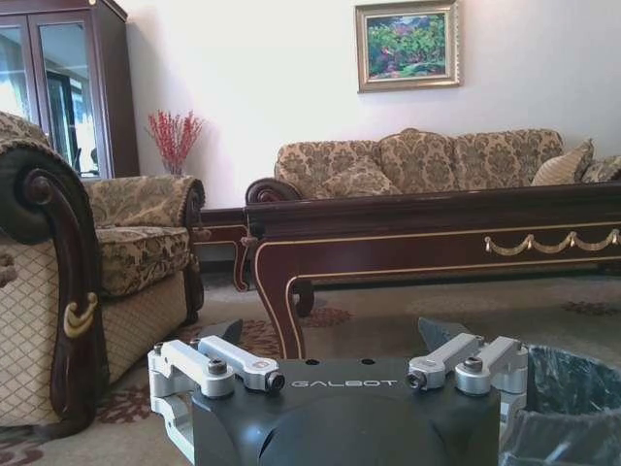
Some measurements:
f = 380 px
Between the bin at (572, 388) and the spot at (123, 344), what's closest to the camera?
The bin at (572, 388)
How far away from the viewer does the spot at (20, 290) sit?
32.4 inches
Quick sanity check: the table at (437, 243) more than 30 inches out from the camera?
Yes
